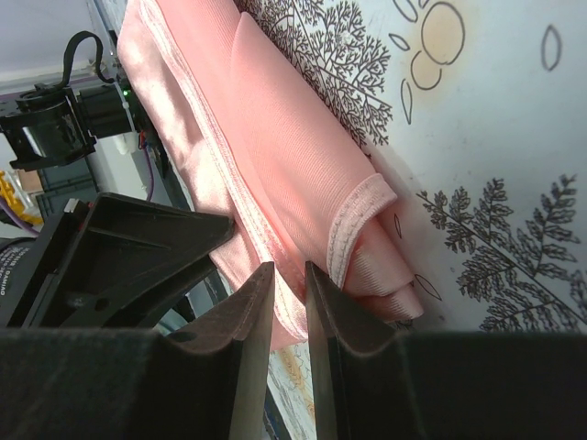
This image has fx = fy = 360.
How far away from the viewer does the cloth at <263, 158> sit, in inches? Reply in plain English. Close to 5.3 inches.
In order to align with the cloth at <263, 158>, should the arm translate left or right? Reply in plain English. Left, that's it.
